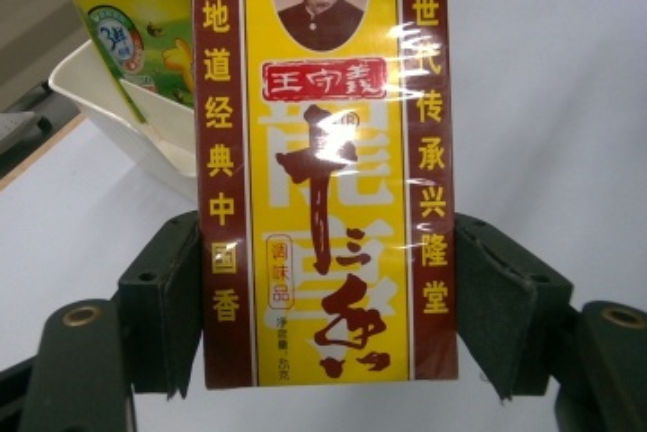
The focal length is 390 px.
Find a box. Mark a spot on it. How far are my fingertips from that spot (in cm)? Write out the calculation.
Where the fingertips would meet: pixel (316, 241), depth ≈ 11.4 cm
Box: pixel (322, 98), depth ≈ 7.9 cm
Forward = object depth − fingertip depth = 7.9 − 11.4 = -3.5 cm
Right of the fingertips ≈ -0.2 cm
Down from the fingertips ≈ -3.1 cm
Distance = √(forward² + right² + down²) = √((-3.5)² + (-0.2)² + (-3.1)²) = 4.7 cm
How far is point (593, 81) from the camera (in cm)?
23.8
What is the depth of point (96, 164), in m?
0.347
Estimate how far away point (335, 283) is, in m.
0.082
